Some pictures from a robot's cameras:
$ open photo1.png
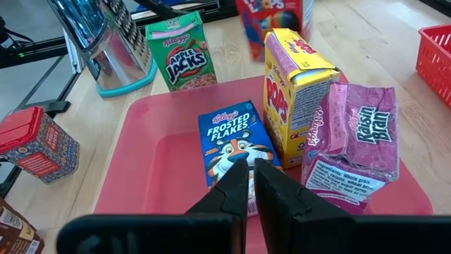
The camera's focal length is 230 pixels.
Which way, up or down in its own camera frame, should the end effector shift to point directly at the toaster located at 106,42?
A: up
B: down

A

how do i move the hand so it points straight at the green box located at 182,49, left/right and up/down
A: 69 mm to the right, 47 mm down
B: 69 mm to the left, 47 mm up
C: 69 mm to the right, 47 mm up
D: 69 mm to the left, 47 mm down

B

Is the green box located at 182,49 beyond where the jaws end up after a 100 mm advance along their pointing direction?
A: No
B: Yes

B

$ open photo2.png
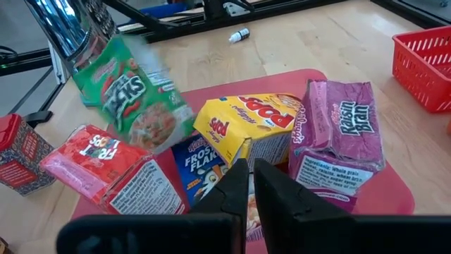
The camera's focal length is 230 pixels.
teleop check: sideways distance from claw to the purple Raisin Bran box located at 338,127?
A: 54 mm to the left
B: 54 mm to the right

B

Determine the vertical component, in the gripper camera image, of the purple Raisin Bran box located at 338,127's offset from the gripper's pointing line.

10 mm up.

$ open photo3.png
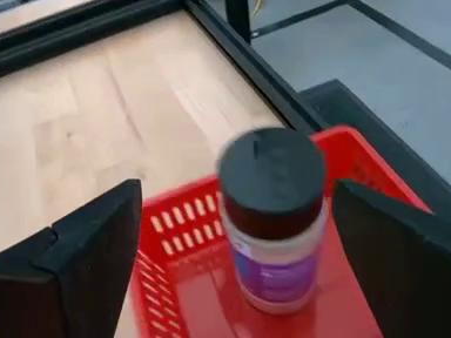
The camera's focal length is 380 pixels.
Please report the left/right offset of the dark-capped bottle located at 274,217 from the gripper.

17 mm to the right.

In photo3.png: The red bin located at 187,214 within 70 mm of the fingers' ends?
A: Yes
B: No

B

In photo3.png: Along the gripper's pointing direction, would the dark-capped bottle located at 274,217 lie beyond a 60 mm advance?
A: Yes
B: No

B

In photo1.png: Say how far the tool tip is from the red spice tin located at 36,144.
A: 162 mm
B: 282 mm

B

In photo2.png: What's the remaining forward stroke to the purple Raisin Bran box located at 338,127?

28 mm.

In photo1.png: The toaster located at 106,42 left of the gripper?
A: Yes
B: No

A

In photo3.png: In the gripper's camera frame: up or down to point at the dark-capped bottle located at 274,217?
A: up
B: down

B

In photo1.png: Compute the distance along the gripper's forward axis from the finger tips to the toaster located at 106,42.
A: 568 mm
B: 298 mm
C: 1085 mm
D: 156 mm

B

